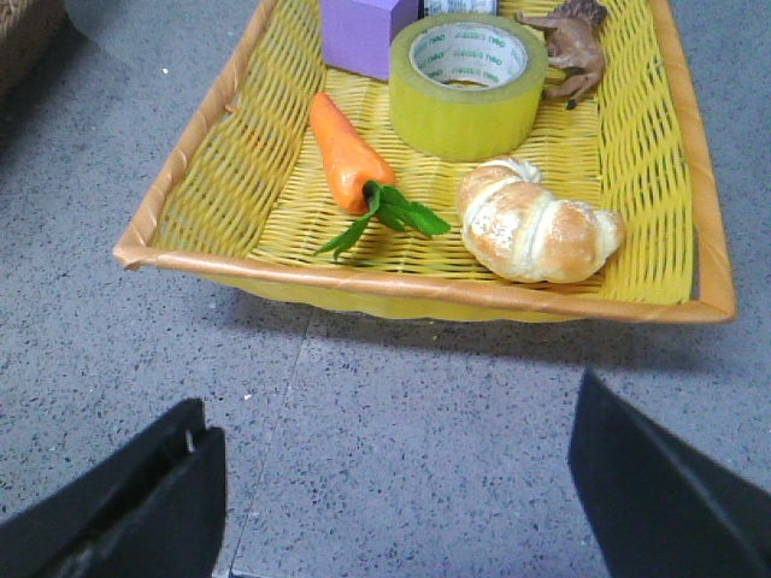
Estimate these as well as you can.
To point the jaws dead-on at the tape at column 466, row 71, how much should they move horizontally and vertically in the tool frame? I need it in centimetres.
Shift 6.0cm right and 5.7cm up.

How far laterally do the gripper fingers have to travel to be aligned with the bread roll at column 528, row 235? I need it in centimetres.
7.2cm right, roughly.

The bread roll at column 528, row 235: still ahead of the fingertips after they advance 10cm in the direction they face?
Yes.

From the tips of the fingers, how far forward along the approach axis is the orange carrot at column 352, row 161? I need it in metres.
0.261m.

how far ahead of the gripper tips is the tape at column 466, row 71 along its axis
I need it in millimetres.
Estimated 392mm.

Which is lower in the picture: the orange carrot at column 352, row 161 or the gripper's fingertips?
The gripper's fingertips are lower in the picture.

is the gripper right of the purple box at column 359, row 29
Yes.

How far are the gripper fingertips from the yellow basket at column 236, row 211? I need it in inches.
That's about 10.5in.

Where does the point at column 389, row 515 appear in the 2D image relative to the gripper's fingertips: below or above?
The point at column 389, row 515 appears below the gripper's fingertips in the 2D image.

